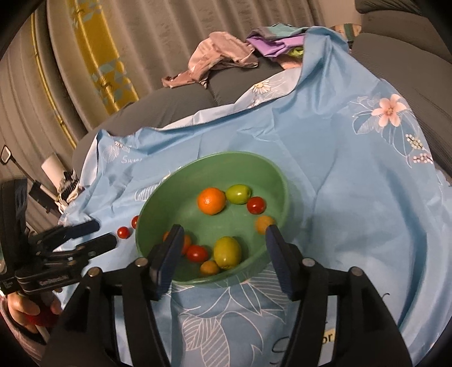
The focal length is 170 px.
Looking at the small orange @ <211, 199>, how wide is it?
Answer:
roughly 46mm
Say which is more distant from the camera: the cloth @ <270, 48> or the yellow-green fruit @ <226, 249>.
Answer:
the cloth
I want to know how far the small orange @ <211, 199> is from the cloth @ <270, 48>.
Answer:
roughly 522mm
